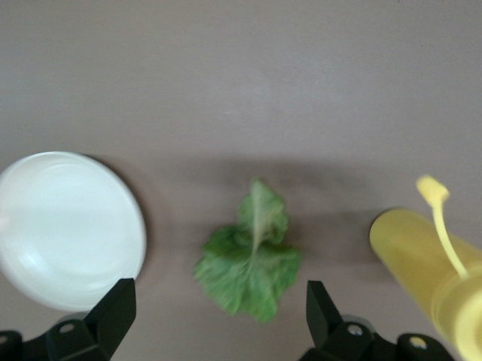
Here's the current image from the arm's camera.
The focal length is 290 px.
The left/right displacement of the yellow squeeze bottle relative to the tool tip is 0.153 m right.
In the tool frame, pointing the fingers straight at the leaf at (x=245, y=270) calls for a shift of 0.015 m right and 0.060 m down.
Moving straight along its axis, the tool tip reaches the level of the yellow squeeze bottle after 0.048 m.
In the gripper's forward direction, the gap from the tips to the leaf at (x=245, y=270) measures 0.162 m.
